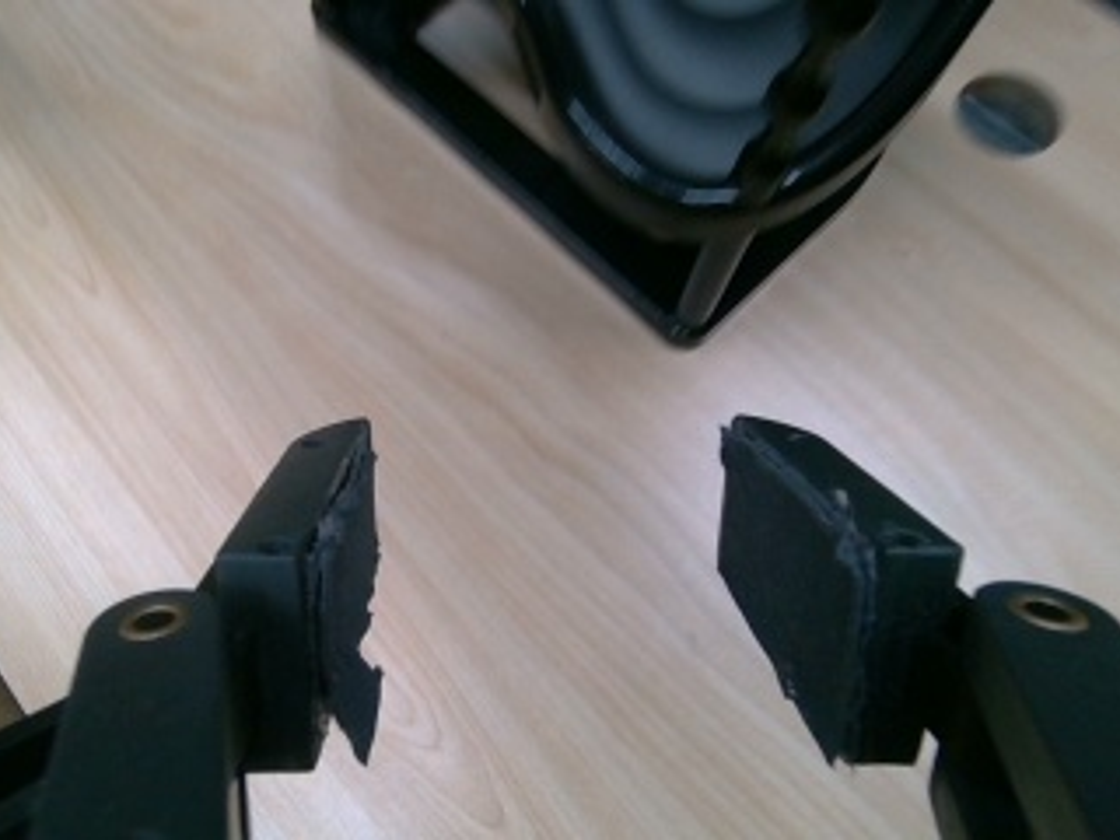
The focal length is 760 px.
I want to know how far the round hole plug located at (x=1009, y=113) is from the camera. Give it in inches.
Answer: 14.5 in
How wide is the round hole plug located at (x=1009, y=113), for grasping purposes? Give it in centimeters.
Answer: 4.9 cm
